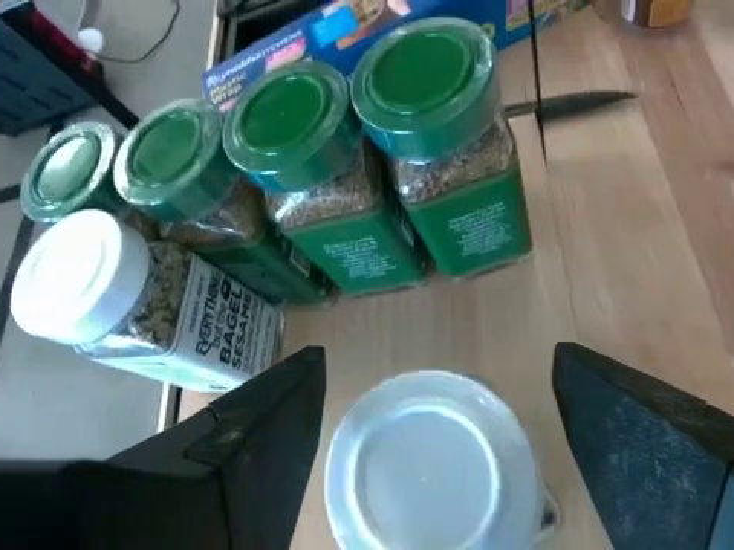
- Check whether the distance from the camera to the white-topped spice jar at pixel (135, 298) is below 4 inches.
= nope
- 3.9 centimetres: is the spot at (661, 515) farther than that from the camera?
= yep
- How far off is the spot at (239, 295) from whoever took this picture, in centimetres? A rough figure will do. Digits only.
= 21
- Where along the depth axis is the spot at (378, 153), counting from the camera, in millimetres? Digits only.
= 169
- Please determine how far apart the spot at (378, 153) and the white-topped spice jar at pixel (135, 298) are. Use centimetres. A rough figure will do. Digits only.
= 9
